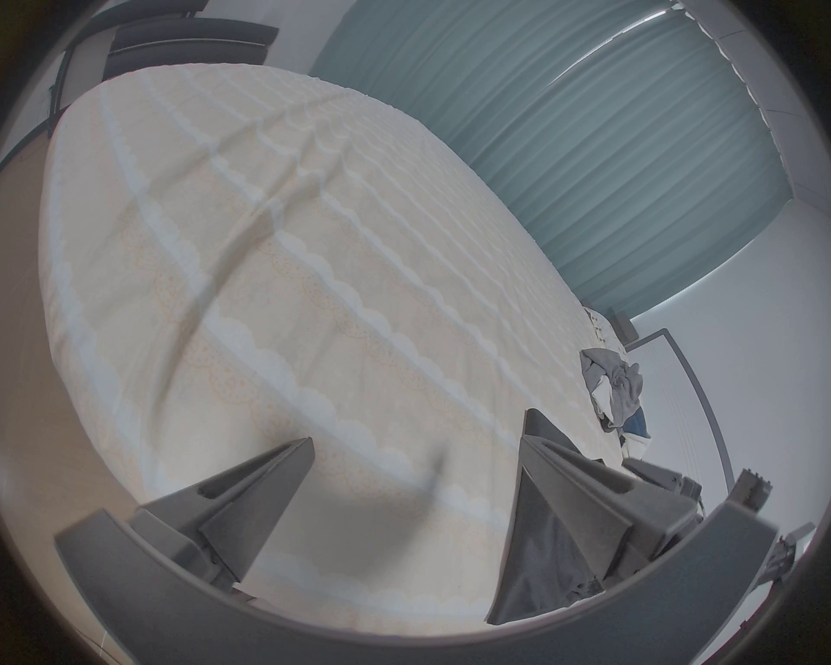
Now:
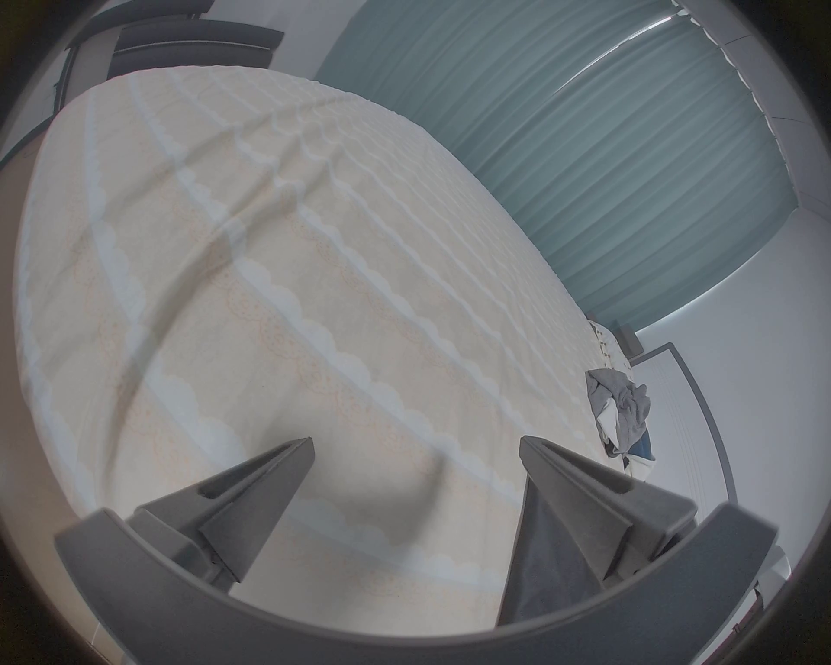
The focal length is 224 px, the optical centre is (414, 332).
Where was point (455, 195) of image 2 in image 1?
[452, 185]
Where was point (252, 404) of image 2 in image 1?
[299, 341]
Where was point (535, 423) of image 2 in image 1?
[531, 386]
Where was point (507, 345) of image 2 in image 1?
[504, 316]
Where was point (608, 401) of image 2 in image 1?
[602, 378]
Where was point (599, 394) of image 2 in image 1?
[593, 371]
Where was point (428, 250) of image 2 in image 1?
[431, 233]
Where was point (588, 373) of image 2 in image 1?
[582, 352]
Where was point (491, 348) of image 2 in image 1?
[489, 317]
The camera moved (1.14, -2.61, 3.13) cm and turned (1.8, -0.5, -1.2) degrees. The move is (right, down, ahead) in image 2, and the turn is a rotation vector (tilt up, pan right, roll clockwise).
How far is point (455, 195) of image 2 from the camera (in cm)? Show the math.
In image 1: (452, 185)
Lens distortion: too large to triangulate
Depth by eye ≈ 48.7 cm
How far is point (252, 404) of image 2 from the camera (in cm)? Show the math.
In image 1: (299, 341)
Lens distortion: too large to triangulate
Depth by eye ≈ 8.9 cm
